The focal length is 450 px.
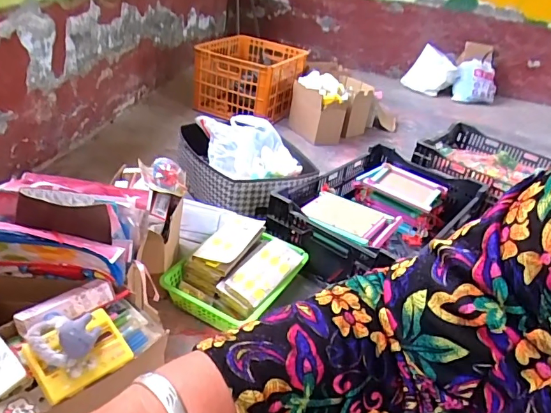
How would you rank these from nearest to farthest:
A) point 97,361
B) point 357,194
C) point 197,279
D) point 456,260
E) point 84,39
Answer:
point 456,260
point 97,361
point 197,279
point 357,194
point 84,39

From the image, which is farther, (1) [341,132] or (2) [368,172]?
(1) [341,132]

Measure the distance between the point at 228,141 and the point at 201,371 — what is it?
50.01 inches

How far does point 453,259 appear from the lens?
267mm

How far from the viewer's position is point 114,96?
202.5cm

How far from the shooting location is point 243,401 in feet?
0.810

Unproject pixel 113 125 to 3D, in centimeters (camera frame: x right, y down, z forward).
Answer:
(-72.3, -36.3, 199.3)

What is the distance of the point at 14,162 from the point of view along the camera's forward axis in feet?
4.493

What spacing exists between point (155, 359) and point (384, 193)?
37.62 inches

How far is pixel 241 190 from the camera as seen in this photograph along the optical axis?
49.50 inches

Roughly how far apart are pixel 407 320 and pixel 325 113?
182.0 cm

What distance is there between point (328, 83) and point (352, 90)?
0.401ft

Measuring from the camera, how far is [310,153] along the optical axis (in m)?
1.988

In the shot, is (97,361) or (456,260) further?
(97,361)

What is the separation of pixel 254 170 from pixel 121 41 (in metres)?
1.095

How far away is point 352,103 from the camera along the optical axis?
206.1cm

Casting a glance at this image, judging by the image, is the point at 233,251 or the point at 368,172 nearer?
the point at 233,251

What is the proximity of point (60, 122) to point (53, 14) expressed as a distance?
0.368 meters

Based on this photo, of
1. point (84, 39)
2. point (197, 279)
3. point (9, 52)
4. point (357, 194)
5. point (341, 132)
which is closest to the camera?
point (197, 279)

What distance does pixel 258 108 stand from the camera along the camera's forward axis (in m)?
2.199

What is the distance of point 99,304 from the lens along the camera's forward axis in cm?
68.9

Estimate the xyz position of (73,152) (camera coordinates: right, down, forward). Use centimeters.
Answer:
(-79.1, -21.1, 174.6)

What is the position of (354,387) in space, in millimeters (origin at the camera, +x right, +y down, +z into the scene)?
(51, 116, 287)
